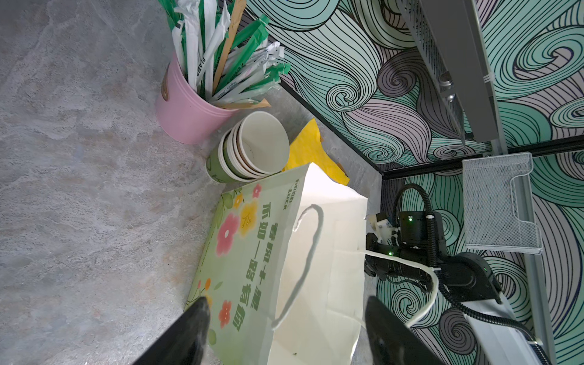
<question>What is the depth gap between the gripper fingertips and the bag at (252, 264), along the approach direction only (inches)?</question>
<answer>4.4 inches ahead.</answer>
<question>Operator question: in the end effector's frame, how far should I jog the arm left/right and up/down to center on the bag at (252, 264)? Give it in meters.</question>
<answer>The gripper should go 0.041 meters left and 0.093 meters down.</answer>
